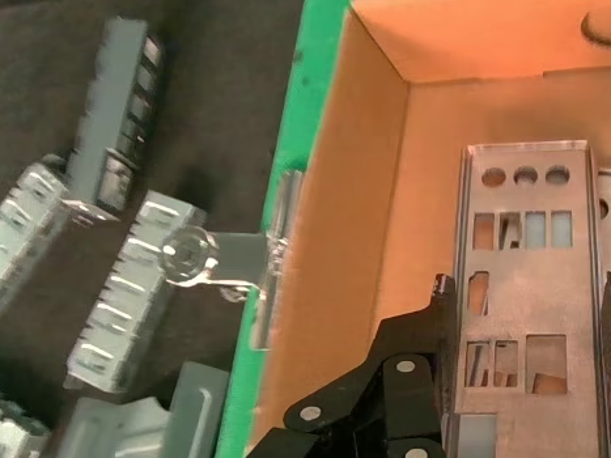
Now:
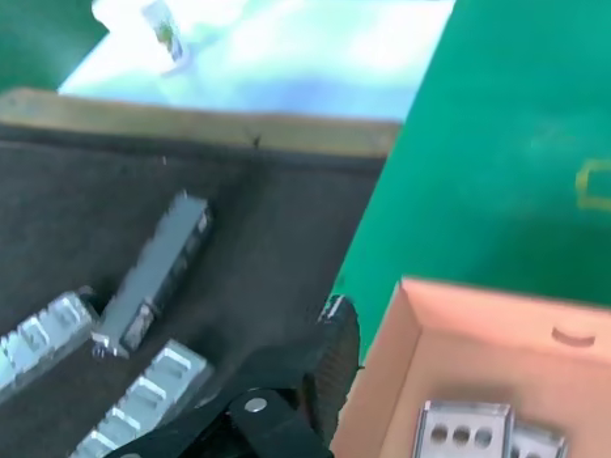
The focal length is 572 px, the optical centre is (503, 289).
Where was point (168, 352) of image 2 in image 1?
[151, 205]
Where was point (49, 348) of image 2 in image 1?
[34, 227]
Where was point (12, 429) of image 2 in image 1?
[31, 318]
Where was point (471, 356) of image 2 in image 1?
[482, 105]
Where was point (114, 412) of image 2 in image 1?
[114, 279]
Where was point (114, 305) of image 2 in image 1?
[76, 163]
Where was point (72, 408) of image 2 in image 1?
[79, 284]
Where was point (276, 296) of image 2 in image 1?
[254, 113]
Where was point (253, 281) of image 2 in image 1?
[225, 104]
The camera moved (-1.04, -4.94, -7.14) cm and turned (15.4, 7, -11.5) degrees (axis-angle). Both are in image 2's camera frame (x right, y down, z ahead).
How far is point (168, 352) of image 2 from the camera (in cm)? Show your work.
Same point in image 1: (151, 205)
Lens distortion: small
With the camera's turn undone = (151, 205) rotated by (-15.4, -7, 11.5) degrees = (66, 278)
Shift in x = 66 - 168 = -102 px
Pixels from centre = 66 - 503 = -437 px
Depth = (focal length * move right - pixels from centre * move ahead) / shift = (572 * (-1.04) - (-437) * (-7.14)) / (-102) = (-594.88 - 3120.18) / (-102) = -3715.06 / (-102) = 36.4 cm
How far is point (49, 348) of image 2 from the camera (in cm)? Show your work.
Same point in image 1: (34, 227)
Lens distortion: too large to triangulate
Depth ≈ 37.4 cm
